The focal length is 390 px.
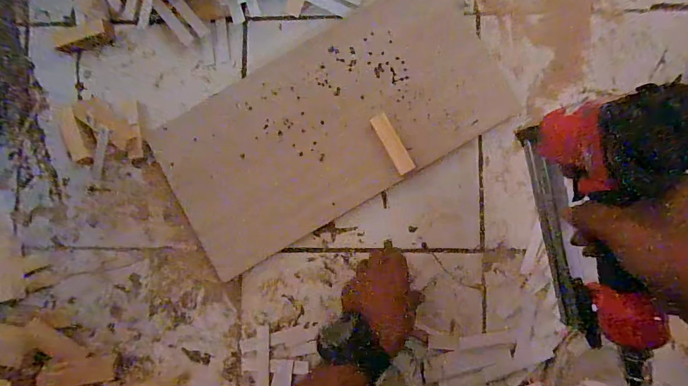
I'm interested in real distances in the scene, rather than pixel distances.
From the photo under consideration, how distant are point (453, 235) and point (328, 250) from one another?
0.15 metres

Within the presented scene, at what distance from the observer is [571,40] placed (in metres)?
0.47

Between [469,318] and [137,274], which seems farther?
[137,274]

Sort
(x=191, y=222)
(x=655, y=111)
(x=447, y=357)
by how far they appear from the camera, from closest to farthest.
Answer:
1. (x=655, y=111)
2. (x=447, y=357)
3. (x=191, y=222)

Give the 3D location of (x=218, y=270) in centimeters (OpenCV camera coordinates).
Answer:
(-15.5, 9.6, 48.7)

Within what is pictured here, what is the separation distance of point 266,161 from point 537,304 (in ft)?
1.20

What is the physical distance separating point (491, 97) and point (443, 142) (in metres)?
0.08

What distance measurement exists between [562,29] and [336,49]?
0.930 feet

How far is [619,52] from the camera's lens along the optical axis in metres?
0.46

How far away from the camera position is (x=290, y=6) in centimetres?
48.1

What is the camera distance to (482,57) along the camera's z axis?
1.548 ft

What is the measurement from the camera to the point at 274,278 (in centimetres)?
48.2

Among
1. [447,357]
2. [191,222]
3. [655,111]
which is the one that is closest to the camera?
[655,111]

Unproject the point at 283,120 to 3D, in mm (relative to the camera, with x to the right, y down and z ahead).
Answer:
(-73, -88, 473)

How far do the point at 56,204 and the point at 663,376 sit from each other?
772 millimetres

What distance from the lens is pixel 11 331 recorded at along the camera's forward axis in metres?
0.48

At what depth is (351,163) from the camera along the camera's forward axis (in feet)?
1.54

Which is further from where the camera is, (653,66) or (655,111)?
(653,66)

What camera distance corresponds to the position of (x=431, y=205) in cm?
46.7

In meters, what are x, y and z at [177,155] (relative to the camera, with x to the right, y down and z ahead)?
(-0.204, -0.046, 0.483)

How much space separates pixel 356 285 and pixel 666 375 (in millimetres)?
374

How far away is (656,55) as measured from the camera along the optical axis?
45.3cm
